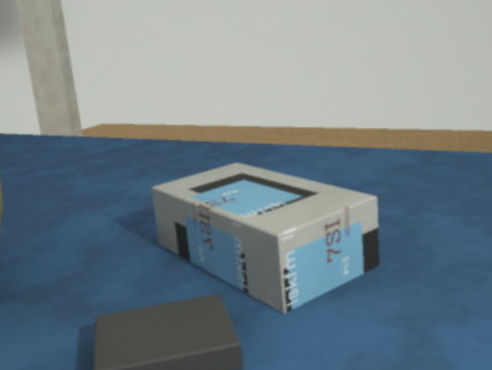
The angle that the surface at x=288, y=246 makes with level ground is 90°.
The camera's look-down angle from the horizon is 17°.
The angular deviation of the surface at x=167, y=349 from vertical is 90°.
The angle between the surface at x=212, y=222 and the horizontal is 90°.
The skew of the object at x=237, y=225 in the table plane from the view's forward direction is 37°.
